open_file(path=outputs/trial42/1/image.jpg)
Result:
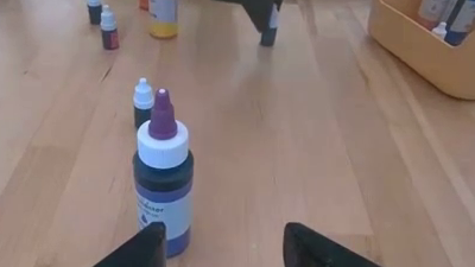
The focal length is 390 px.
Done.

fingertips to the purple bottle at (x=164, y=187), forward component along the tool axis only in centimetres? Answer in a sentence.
The forward distance from the fingertips along the tool axis to the purple bottle at (x=164, y=187) is 9.9 cm.
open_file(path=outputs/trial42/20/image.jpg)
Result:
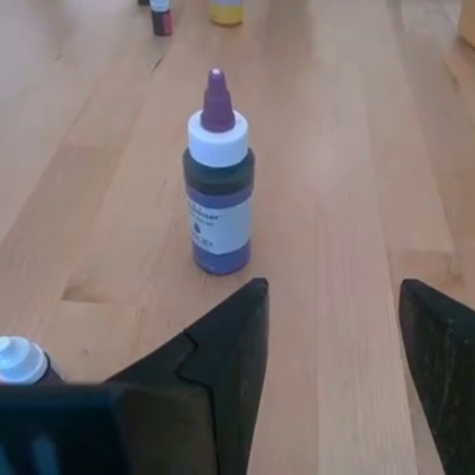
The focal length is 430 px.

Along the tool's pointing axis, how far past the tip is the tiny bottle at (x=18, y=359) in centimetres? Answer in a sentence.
The along-axis distance from the fingertips to the tiny bottle at (x=18, y=359) works out to 4.5 cm.
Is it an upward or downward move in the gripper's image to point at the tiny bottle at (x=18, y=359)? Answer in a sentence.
In image space, the end effector points at the tiny bottle at (x=18, y=359) after moving down.
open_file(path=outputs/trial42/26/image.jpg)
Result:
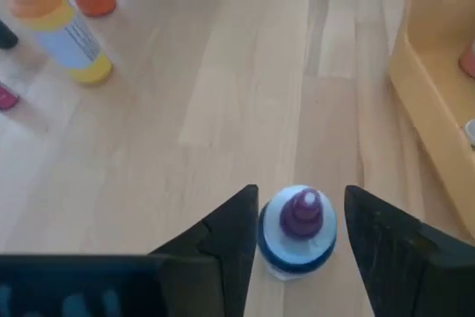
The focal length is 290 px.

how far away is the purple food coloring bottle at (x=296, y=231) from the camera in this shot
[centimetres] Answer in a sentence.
Judging by eye, the purple food coloring bottle at (x=296, y=231) is 11.2 cm from the camera.
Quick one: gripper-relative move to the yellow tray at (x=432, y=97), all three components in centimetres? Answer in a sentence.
The TCP reaches the yellow tray at (x=432, y=97) after a tool-frame translation of 9.0 cm to the right, 2.8 cm up and 8.6 cm forward.
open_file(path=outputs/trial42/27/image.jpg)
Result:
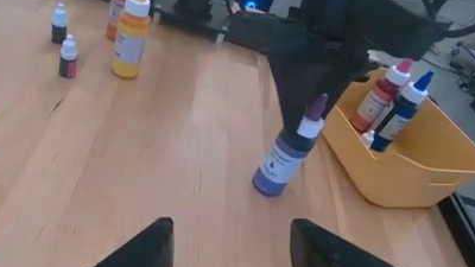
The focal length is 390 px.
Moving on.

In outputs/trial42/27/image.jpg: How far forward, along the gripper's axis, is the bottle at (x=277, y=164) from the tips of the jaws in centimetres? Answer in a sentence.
Ignoring sideways offset, the bottle at (x=277, y=164) is ahead of the fingertips along the gripper's axis by 25.7 cm.
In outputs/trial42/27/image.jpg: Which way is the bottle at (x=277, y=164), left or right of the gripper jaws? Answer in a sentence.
Relative to the end effector, the bottle at (x=277, y=164) falls on the right.
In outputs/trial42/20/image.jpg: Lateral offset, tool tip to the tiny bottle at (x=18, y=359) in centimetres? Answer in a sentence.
Taken left-right from the claw, the tiny bottle at (x=18, y=359) is located 12.0 cm to the left.
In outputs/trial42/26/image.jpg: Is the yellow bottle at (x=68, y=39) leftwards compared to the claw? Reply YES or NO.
YES
